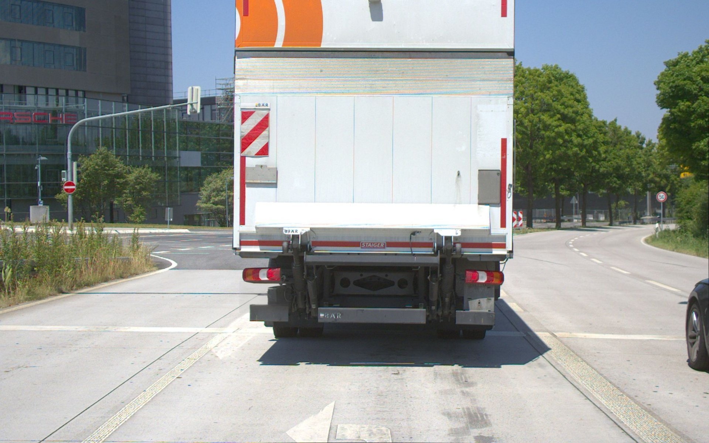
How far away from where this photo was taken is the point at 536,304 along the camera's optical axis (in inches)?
777

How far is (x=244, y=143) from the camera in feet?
35.9

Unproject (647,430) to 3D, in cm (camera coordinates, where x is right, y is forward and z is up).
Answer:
(203, 872, -146)

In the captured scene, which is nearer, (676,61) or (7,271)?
(7,271)

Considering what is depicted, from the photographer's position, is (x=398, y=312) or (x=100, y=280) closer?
(x=398, y=312)

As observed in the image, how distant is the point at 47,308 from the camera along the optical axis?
1808 centimetres

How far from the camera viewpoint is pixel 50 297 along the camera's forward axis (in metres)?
19.7

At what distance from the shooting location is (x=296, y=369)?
38.3 ft

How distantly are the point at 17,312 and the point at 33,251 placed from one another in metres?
2.40

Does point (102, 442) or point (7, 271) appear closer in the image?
point (102, 442)

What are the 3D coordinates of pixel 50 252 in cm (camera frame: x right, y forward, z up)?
(-506, 2124, -59)

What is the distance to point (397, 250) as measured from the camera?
11189 mm

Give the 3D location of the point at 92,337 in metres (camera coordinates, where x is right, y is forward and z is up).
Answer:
(-2.93, 14.31, -1.35)

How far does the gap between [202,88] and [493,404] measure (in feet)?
171

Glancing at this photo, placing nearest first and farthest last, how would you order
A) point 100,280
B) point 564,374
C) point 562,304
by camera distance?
point 564,374 → point 562,304 → point 100,280

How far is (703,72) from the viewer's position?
6411cm

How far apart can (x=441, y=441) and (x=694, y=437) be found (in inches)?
67.0

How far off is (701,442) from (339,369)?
164 inches

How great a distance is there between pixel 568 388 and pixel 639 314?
799 centimetres

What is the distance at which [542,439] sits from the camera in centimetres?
834

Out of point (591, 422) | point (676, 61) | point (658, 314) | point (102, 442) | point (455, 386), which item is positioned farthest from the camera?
point (676, 61)

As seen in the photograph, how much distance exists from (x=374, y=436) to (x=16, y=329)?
7.89 meters

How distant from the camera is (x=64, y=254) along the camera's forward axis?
69.9 feet
